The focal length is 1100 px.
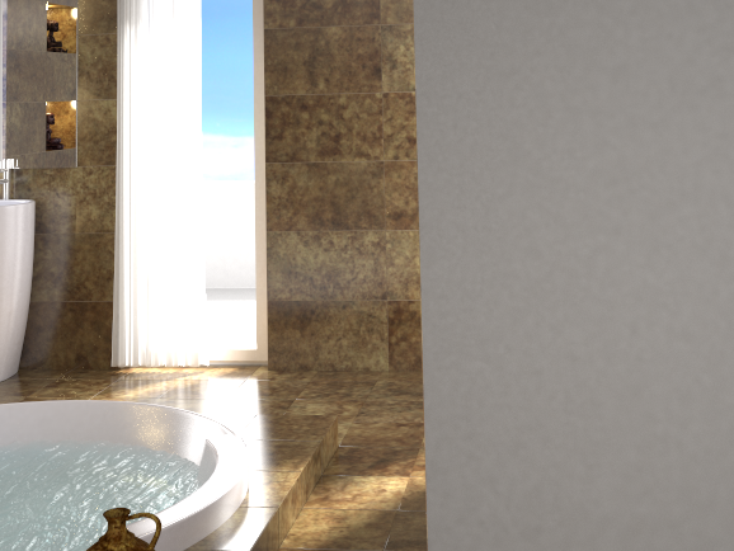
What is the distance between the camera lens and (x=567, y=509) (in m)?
1.99

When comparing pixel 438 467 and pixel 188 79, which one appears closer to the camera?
pixel 438 467

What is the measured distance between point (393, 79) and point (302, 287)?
3.88 feet

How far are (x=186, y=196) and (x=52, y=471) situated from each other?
6.34 ft

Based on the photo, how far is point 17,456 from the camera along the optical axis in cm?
455

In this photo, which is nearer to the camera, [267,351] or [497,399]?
[497,399]

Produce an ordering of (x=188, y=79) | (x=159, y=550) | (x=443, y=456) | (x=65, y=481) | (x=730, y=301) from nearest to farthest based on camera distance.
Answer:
(x=730, y=301), (x=443, y=456), (x=159, y=550), (x=65, y=481), (x=188, y=79)

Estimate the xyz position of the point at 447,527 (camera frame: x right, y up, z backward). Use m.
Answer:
(0.14, -0.41, -2.02)

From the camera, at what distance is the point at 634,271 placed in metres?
1.90

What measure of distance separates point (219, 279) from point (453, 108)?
6.97m

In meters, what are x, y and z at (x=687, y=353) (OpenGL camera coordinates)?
(0.54, -0.13, -1.91)

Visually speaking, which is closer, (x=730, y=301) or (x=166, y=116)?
(x=730, y=301)

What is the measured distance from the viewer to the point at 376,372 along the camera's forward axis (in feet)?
19.5

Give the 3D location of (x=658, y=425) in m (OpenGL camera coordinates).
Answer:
(0.49, -0.24, -1.94)

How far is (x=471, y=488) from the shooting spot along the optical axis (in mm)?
2006

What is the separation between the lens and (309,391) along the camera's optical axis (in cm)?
564

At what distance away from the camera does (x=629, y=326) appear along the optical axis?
6.30 ft

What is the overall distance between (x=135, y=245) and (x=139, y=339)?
1.61 feet

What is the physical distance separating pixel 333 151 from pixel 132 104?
112 centimetres

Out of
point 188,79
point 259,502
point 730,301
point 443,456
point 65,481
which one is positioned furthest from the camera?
point 188,79

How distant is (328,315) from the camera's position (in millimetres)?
5971

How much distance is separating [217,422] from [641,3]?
9.75ft

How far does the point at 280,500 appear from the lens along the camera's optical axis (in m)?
3.86
